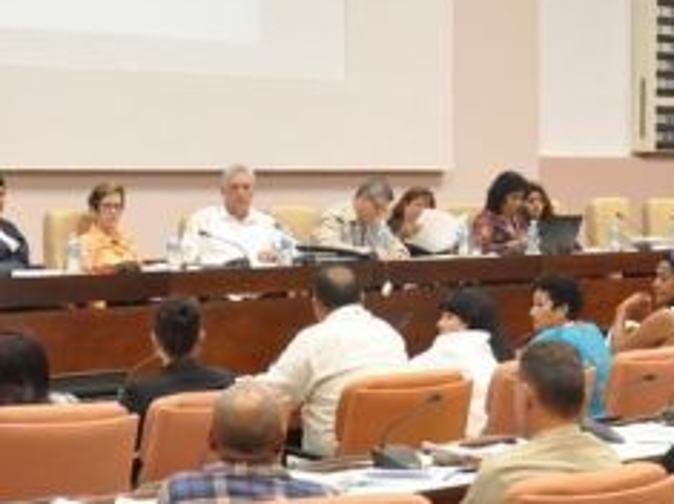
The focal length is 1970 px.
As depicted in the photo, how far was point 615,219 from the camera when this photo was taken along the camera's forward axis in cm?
1235

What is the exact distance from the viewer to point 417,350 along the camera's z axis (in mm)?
9304

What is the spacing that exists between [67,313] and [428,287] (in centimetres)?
214

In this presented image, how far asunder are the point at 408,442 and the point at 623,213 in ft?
23.8

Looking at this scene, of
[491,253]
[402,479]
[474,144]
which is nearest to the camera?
[402,479]

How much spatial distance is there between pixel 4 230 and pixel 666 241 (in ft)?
14.7

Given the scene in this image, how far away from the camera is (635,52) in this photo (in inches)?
566

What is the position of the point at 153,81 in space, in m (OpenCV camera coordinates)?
(-1.00, -0.93, 10.71)

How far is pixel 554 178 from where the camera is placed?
13.8 meters

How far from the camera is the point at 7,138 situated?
10092 mm

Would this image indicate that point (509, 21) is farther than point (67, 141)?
Yes

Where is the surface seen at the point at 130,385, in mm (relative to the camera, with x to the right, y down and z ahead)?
(-617, 398, 5883)

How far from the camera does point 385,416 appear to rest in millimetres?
5596

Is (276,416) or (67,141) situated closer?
(276,416)

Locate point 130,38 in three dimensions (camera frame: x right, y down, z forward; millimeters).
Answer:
(-1110, -1149, 10563)

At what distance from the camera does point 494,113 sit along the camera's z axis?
43.4 feet

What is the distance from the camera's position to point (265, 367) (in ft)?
28.0

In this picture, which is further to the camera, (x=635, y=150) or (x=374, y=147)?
(x=635, y=150)

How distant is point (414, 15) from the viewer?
12305 millimetres

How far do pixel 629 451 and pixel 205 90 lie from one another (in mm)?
6236

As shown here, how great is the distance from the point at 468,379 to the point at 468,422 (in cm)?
34

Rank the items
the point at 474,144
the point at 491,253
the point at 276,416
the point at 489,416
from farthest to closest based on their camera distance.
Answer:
1. the point at 474,144
2. the point at 491,253
3. the point at 489,416
4. the point at 276,416

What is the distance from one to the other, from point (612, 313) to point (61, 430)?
19.5ft
